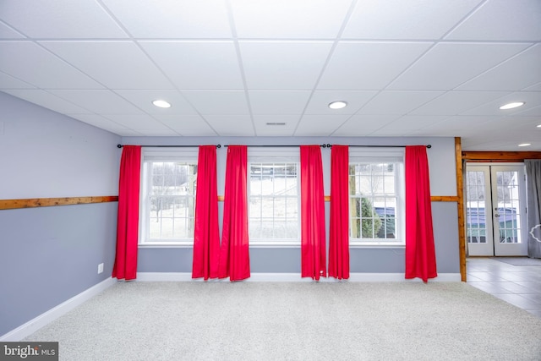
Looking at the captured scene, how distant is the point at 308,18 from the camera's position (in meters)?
1.15

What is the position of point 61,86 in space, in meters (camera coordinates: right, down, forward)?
(-1.81, -0.81, 1.90)

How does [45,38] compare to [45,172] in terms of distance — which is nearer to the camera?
[45,38]

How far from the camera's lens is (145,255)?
141 inches

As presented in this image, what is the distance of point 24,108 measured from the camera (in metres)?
2.19

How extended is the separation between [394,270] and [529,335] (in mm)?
1493

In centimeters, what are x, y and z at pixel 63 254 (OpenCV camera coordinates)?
(-246, 88, 262)

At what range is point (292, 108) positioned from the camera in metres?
2.40

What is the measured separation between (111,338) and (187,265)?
1448mm

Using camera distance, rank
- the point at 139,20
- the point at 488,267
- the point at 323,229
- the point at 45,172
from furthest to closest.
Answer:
the point at 488,267 > the point at 323,229 > the point at 45,172 > the point at 139,20

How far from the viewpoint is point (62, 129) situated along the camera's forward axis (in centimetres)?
261

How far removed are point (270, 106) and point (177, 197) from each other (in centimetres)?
245

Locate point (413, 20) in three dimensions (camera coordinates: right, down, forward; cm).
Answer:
(76, -85, 116)

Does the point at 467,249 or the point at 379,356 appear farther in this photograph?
the point at 467,249

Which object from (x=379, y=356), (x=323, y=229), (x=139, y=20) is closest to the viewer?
(x=139, y=20)

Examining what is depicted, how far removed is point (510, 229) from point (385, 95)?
5.90m

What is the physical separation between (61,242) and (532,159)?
8.98 m

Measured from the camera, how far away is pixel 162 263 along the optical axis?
357 centimetres

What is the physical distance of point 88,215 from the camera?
2.99 m

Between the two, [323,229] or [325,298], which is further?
[323,229]

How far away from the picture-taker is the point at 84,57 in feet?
4.82

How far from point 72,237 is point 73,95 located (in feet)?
5.75

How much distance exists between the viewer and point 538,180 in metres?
5.06
